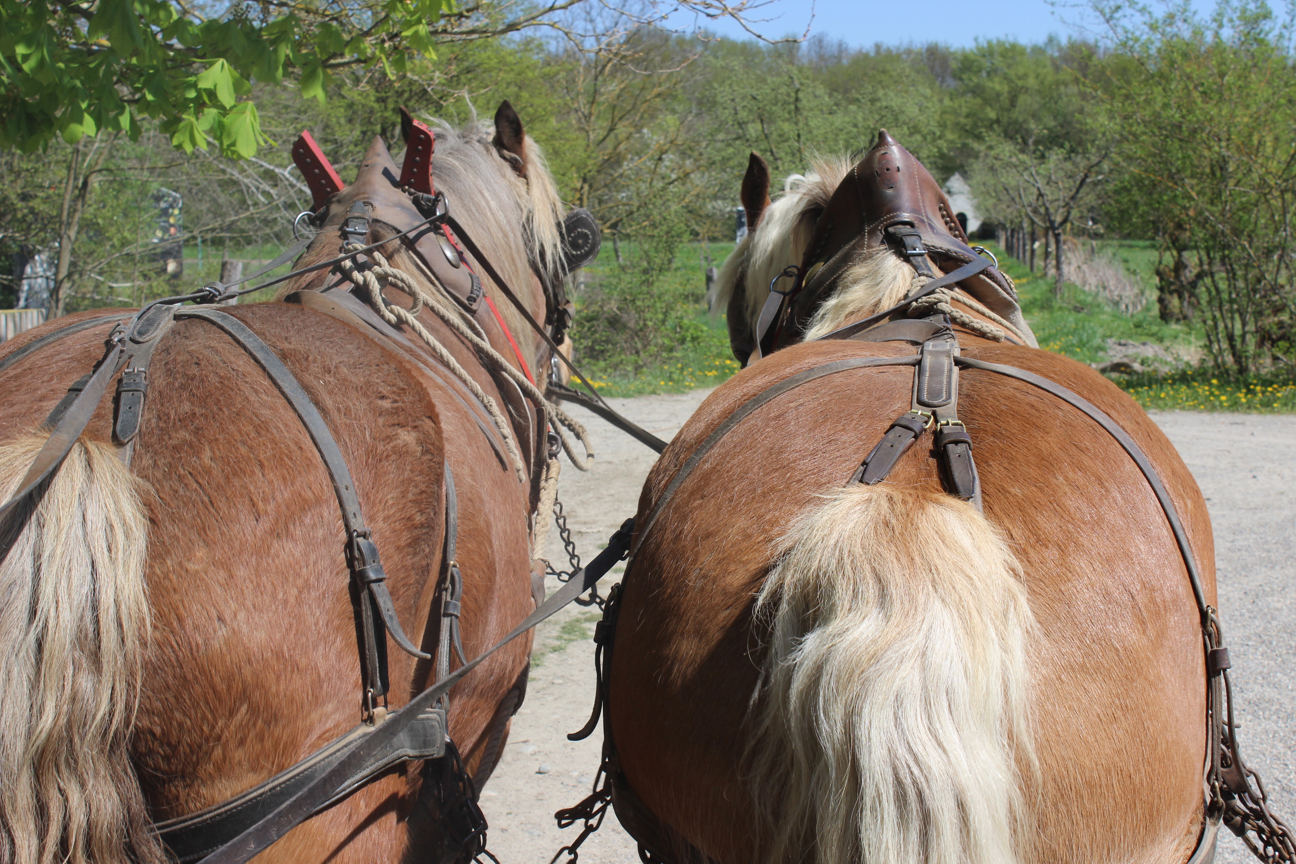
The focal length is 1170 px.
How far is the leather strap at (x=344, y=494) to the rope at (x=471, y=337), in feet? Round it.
About 2ft.
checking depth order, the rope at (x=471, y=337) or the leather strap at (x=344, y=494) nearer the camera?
The leather strap.
